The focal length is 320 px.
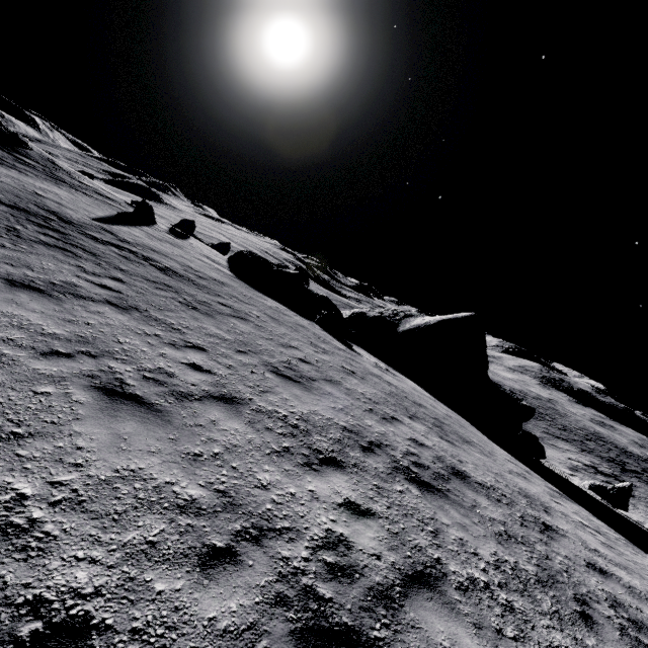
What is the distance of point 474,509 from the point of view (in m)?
6.63

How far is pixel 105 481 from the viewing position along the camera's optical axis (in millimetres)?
3482

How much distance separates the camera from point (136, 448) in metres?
4.09

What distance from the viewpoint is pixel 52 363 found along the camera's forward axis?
4.87 meters

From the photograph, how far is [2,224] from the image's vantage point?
9.61 meters

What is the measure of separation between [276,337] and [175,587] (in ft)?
28.8

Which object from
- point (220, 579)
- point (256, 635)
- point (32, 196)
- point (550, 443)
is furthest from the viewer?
point (550, 443)

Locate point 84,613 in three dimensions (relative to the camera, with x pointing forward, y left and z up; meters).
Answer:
(2.42, 1.79, -2.16)

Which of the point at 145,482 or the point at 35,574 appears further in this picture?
the point at 145,482

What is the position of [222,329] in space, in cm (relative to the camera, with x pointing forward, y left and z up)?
(969, 304, -17)

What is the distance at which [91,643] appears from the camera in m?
2.29

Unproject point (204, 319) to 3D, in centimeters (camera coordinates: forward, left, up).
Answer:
(978, 362, 14)

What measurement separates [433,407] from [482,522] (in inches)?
314

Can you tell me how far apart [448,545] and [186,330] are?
7247 mm

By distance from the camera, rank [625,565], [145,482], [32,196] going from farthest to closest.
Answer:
[32,196]
[625,565]
[145,482]

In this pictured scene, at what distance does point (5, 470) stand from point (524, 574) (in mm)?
7285

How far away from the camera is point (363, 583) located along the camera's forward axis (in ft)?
12.3

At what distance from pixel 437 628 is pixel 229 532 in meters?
2.58

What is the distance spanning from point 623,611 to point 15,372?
1044 cm

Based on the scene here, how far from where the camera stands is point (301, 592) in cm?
330

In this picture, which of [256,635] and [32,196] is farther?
[32,196]

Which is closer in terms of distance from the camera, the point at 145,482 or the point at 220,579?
the point at 220,579

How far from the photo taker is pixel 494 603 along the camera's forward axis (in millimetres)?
4391
